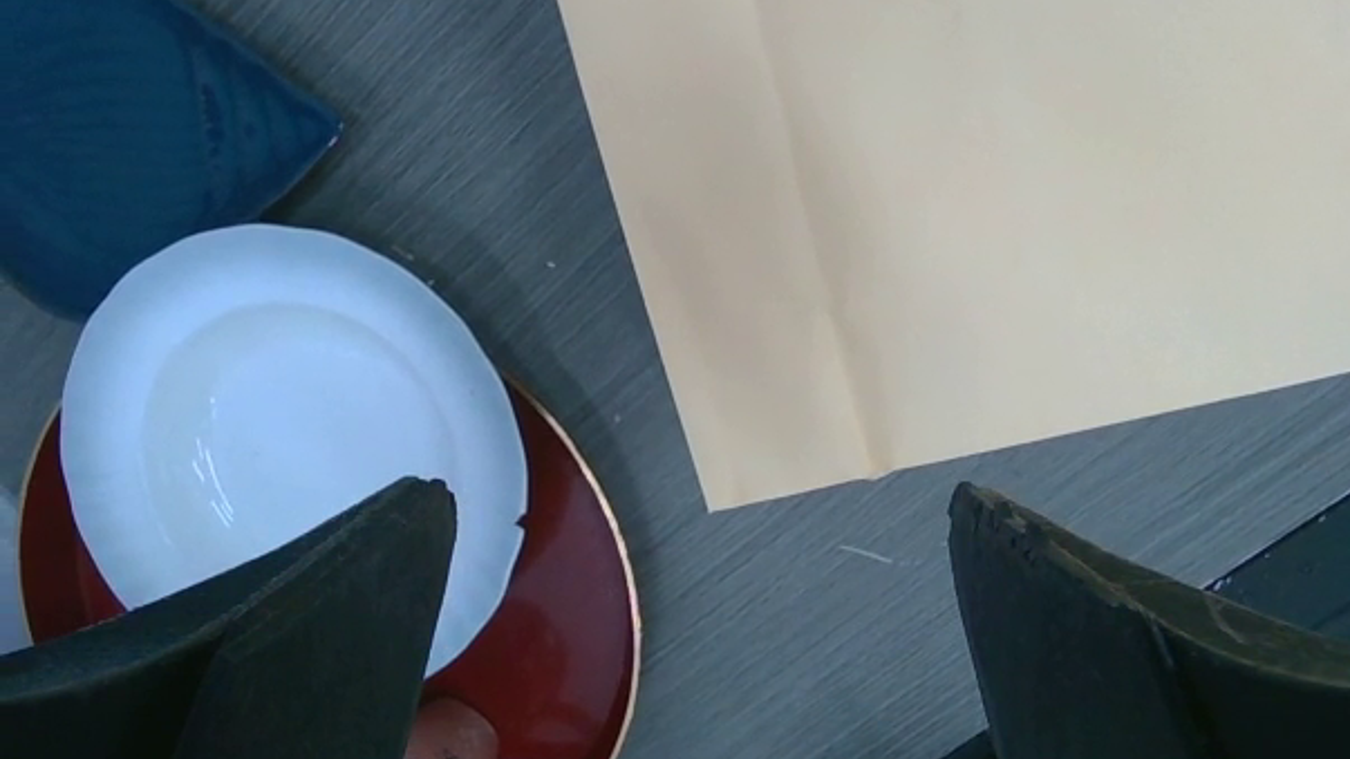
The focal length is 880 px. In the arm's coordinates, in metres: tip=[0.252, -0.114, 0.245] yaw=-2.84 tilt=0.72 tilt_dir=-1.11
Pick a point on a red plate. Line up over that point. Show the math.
Red plate: pixel (563, 605)
Where the gripper would land: (754, 381)
Offset right in the image ≈ -0.095 m
Offset up in the image ≈ -0.122 m
Image right, in the arm's axes = (cos(yaw), sin(yaw)) = (cos(-2.84), sin(-2.84)) = (-0.955, -0.297)
Image up, in the arm's axes = (-sin(yaw), cos(yaw)) = (0.297, -0.955)
Move = offset right · image right + offset up · image up = -0.095 · (-0.955, -0.297) + (-0.122) · (0.297, -0.955) = (0.054, 0.145) m
New position = tip + move = (0.252, -0.114) + (0.054, 0.145) = (0.306, 0.031) m
Distance to move = √(0.054² + 0.145²) = 0.155 m
Lined up before moving (within 0.02 m)? 0.155 ≥ 0.02, so no
